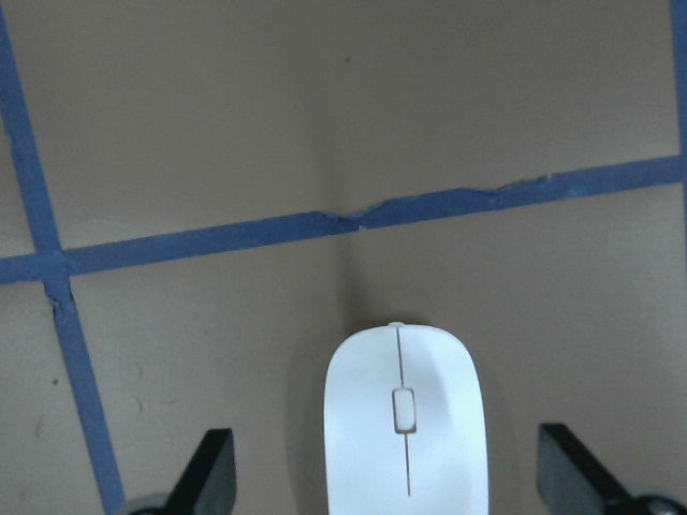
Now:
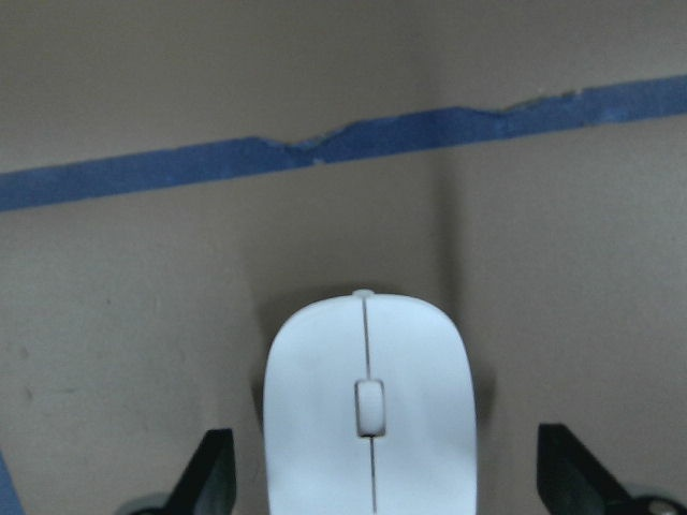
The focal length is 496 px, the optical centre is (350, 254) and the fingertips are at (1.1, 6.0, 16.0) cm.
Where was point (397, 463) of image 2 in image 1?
[425, 454]
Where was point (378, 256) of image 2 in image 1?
[407, 297]
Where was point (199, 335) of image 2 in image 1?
[272, 357]
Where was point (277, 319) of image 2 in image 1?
[332, 344]
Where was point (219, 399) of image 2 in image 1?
[287, 408]
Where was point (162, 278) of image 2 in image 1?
[247, 314]
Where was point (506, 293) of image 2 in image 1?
[504, 323]
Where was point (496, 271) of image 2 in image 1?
[496, 307]
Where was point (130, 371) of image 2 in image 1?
[219, 387]
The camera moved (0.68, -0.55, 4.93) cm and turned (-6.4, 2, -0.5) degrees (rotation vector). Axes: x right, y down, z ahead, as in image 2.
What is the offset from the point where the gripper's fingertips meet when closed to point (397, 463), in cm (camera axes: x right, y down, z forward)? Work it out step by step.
In image 1: (425, 454)
Lens distortion: small
Without the rotation = (425, 454) rotated by (6.4, -2, 0.5) degrees = (403, 392)
Shift in y = 392 − 463 = -71 px
Pixels from centre = 392 − 254 = 138 px
Depth = (focal length × move down − pixels from centre × move ahead) / shift = (496 × (-0.55) − 138 × 4.93) / (-71) = (-272.8 − 680.34) / (-71) = -953.14 / (-71) = 13.4 cm
Right of the camera = (x − centre x) × depth / focal length = (397 − 350) × 13.4 / 496 = 1.3 cm
Down from the camera = (y − centre y) × depth / focal length = (463 − 254) × 13.4 / 496 = 5.6 cm
Offset = (right, down, depth) − fingertips = (1.3, 5.6, 13.4) − (1.1, 6.0, 16.0) = (0.2, -0.4, -2.6) cm
Between the fingers? maybe
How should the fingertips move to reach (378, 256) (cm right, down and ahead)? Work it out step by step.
In image 1: (407, 297)
Lens distortion: small, but the shift is too small to rely on once the turn is undone
Depth by eye ≈ 14.1 cm
Right of the camera = (x − centre x) × depth / focal length = (378 − 350) × 14.1 / 496 = 0.8 cm
Down from the camera = (y − centre y) × depth / focal length = (256 − 254) × 14.1 / 496 = 0.1 cm
Offset = (right, down, depth) − fingertips = (0.8, 0.1, 14.1) − (1.1, 6.0, 16.0) = (-0.3, -5.9, -1.9) cm
Between the fingers? no
